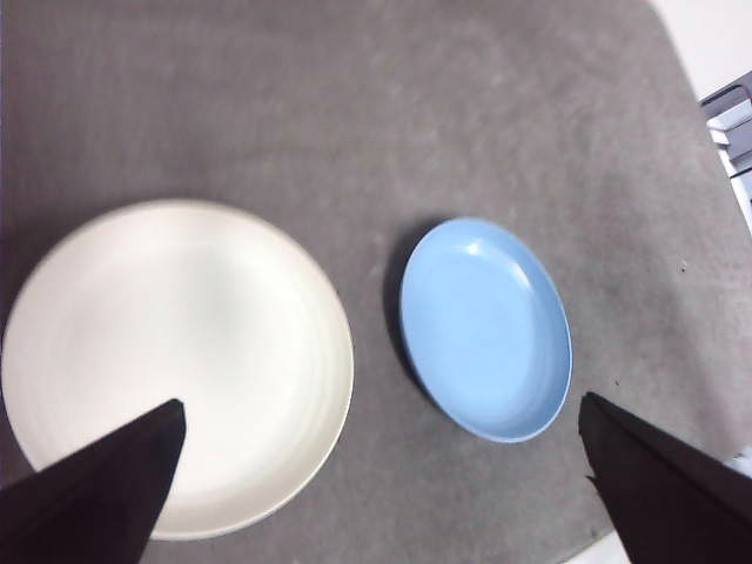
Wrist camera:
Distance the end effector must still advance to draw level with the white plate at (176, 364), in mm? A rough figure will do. around 197 mm
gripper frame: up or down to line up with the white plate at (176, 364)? down
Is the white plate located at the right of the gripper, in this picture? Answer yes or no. no
